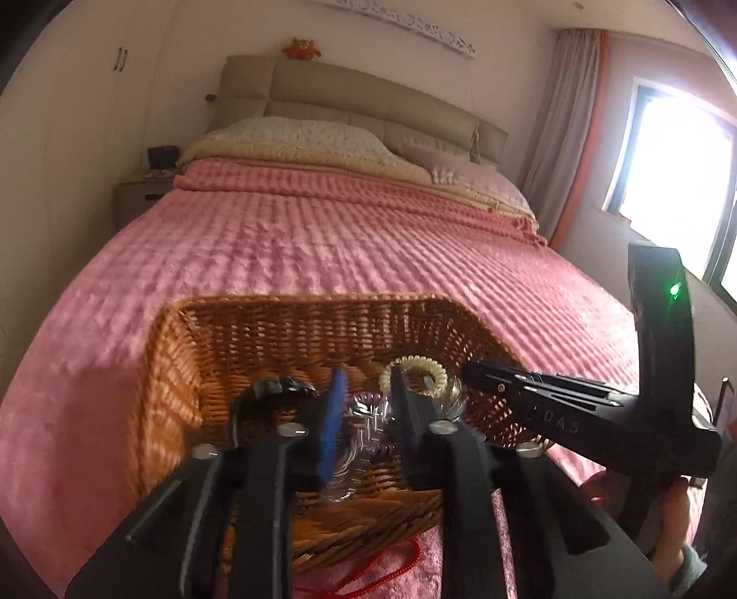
- I need to know: is the spot at pixel x=404, y=395 nearer the camera than the spot at pixel x=584, y=160 is? Answer in JSON.
- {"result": true}
- Along the viewing direction, how far away is the spot at pixel x=174, y=221 in cm? Answer in JSON.
- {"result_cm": 43.3}
- How far away does the spot at pixel x=504, y=82 sit from the point where this was shot in cm? Answer in JSON.
- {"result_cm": 146.9}
